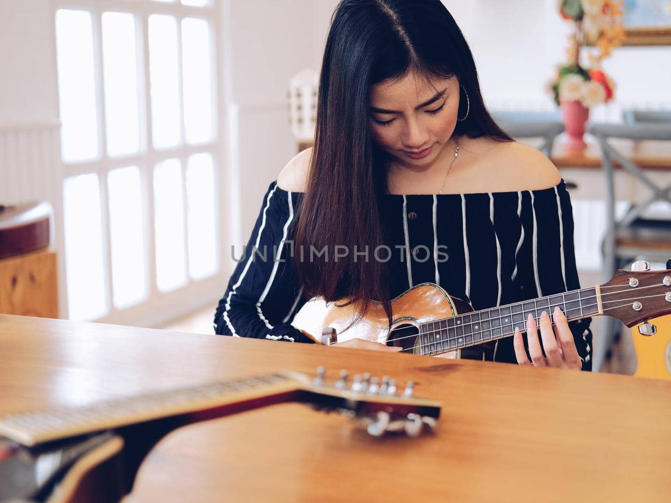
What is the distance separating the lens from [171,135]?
3589 millimetres

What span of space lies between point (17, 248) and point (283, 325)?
1040mm

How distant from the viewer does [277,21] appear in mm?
4310

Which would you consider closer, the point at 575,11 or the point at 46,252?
the point at 46,252

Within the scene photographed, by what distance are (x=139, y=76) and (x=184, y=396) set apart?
2981 millimetres

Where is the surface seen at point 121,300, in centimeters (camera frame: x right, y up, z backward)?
(-91, -21, -331)

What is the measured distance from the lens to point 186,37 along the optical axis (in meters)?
3.62

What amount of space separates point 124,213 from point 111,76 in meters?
0.57

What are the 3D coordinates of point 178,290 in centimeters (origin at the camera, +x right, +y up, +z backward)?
(-75, -19, -370)

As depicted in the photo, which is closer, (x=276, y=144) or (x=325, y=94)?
(x=325, y=94)

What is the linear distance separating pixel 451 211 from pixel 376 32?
34 cm

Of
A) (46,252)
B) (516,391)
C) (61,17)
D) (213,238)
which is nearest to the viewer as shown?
(516,391)

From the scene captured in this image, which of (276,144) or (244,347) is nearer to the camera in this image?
(244,347)

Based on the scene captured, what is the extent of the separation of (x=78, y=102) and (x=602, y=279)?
2564mm

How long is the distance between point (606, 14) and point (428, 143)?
247 centimetres

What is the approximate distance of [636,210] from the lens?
9.57ft

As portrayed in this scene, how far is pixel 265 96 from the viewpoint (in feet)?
13.8

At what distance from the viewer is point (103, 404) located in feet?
1.79

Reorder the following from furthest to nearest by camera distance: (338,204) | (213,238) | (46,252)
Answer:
(213,238), (46,252), (338,204)

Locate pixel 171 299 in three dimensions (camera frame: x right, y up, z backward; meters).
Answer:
(-0.77, -0.23, -3.65)

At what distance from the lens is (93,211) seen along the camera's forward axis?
3095 millimetres

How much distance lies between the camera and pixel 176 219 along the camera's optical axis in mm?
3635

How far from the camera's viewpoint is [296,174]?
1406mm
